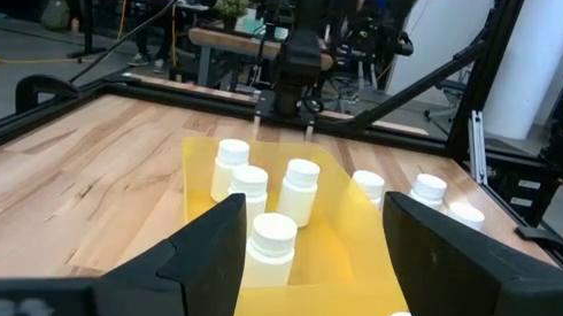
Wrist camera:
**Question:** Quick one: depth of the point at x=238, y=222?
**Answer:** About 9.1 centimetres.

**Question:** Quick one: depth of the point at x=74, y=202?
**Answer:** About 39.3 centimetres.

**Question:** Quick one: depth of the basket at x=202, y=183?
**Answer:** About 46.0 centimetres.

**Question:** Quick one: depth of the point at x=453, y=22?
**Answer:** About 372.8 centimetres.

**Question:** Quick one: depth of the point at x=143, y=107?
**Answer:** About 70.2 centimetres.

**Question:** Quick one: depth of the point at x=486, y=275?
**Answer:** About 6.1 centimetres.

